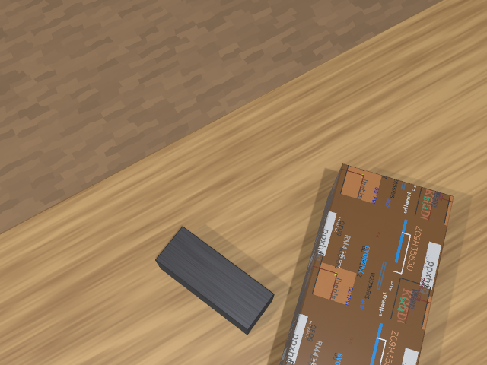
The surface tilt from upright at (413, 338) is 90°.
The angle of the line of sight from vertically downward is 20°.
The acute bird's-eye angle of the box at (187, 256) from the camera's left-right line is 37°.
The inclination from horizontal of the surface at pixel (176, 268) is 0°.
